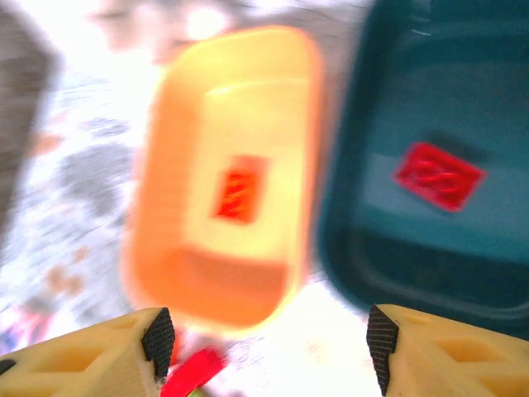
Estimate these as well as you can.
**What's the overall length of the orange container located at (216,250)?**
244 mm

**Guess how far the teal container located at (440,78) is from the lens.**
257 mm

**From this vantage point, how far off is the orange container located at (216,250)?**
321 mm

